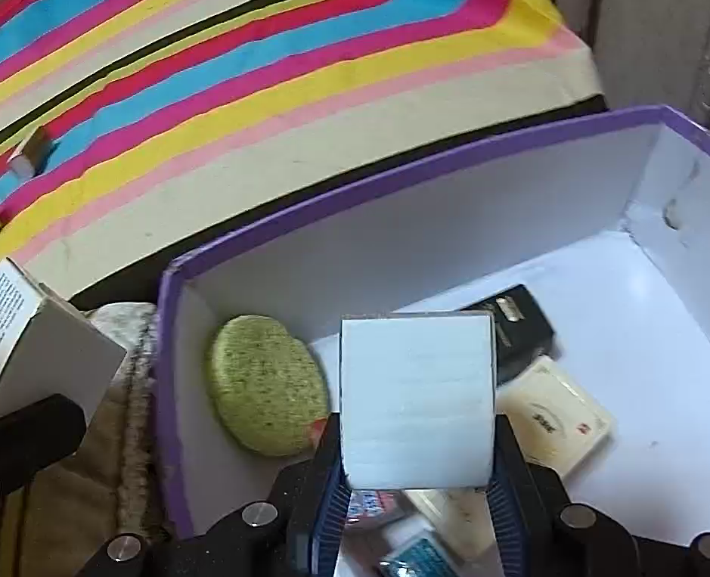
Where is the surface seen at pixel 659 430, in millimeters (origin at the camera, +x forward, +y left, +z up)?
(222, -177, -84)

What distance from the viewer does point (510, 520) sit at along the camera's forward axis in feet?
0.26

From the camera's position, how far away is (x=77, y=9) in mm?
498

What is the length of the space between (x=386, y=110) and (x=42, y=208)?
262mm

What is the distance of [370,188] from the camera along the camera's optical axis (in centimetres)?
21.9

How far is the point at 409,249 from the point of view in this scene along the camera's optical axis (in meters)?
0.26

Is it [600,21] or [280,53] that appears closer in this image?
[280,53]

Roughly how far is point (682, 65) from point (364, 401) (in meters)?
0.94

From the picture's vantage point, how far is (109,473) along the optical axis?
148mm

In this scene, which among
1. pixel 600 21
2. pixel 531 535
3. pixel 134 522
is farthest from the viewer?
pixel 600 21

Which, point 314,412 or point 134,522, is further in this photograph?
point 314,412

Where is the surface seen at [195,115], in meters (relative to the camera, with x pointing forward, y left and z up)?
(0.312, 0.119, 0.126)

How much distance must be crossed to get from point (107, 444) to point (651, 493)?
0.27 meters

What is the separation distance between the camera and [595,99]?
0.802ft

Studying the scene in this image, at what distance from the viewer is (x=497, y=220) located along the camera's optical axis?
0.26m

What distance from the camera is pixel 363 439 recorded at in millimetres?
95

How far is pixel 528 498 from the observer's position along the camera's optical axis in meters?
0.08

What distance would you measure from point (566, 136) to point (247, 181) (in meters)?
0.17

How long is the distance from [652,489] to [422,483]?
0.20 m

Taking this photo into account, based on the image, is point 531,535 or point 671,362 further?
point 671,362

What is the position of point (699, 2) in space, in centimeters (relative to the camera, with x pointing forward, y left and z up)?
(53.9, -58.7, 52.5)

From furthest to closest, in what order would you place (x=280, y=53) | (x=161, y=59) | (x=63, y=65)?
1. (x=63, y=65)
2. (x=161, y=59)
3. (x=280, y=53)

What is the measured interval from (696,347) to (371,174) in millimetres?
234
